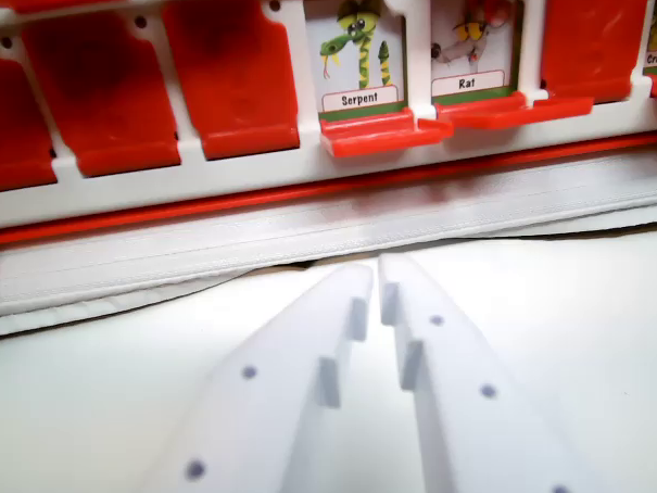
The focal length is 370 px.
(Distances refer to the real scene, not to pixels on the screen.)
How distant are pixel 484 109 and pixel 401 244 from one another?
46 millimetres

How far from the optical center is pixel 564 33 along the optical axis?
98 mm

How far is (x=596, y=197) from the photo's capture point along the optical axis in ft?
0.40

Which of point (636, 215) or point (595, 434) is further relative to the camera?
point (636, 215)

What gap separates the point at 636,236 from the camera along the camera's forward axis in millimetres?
128

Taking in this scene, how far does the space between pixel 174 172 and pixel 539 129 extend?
0.346 ft

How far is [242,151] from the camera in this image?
0.337 feet

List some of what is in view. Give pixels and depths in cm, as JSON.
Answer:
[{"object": "white cloth", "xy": [595, 311], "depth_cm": 11.6}, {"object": "folded white hem", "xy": [314, 240], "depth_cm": 11.7}, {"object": "thin red strip", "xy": [314, 192], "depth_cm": 11.2}, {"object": "Serpent card", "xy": [359, 54], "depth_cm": 10.1}, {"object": "Rat card", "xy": [472, 43], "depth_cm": 10.4}, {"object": "white board", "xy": [204, 184], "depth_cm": 10.6}]

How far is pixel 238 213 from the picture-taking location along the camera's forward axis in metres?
0.11

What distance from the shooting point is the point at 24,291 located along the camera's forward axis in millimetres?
112

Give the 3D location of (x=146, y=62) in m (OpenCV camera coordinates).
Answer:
(-0.044, -0.045, 0.091)

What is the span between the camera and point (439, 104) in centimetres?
10.9

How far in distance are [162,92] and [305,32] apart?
0.04m

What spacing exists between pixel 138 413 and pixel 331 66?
4.26 inches

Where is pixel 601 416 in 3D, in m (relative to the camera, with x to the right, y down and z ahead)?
(0.074, 0.046, 0.102)

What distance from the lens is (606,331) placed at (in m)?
0.11

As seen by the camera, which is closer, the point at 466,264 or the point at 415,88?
the point at 415,88
